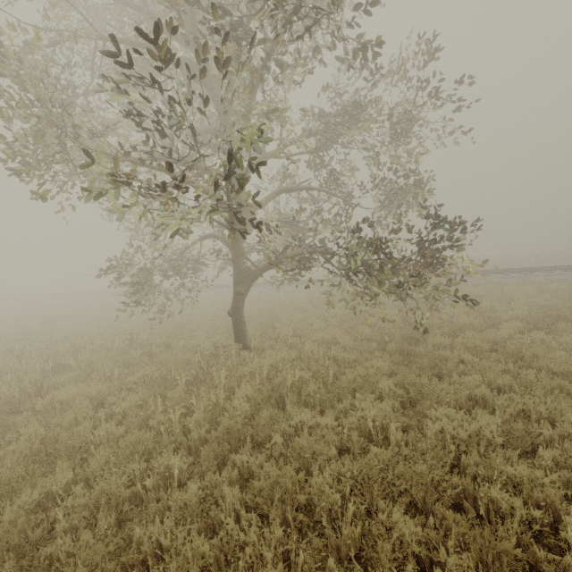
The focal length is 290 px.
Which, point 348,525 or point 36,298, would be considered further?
point 36,298

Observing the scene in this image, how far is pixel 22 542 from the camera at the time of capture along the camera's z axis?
3350 mm

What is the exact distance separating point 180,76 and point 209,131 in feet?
15.0

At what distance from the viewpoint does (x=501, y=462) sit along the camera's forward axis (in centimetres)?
374

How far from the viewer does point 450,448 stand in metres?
4.12

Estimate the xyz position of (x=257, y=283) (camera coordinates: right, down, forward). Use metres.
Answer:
(-2.63, -0.21, 26.73)

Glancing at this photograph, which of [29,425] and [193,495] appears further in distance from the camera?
[29,425]

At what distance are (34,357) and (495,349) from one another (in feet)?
46.7

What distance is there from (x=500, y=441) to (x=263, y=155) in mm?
8724

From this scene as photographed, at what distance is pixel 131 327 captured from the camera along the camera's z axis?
14148 mm

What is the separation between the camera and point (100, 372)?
799 cm

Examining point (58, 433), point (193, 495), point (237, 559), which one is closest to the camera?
point (237, 559)

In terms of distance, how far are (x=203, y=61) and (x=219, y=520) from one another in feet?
18.2

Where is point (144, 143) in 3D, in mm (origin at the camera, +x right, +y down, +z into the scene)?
(-2270, -2284, 4582)

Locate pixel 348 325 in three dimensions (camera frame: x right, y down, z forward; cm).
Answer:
(248, 159, 1143)

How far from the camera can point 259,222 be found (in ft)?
14.8

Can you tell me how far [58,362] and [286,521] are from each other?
922 cm

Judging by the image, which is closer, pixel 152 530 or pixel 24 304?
pixel 152 530

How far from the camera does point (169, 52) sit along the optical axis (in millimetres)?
3434

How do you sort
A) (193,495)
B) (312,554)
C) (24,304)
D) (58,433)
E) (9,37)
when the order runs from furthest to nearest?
(24,304) → (58,433) → (9,37) → (193,495) → (312,554)

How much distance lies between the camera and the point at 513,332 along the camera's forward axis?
27.5 ft

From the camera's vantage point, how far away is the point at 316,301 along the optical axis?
1603cm
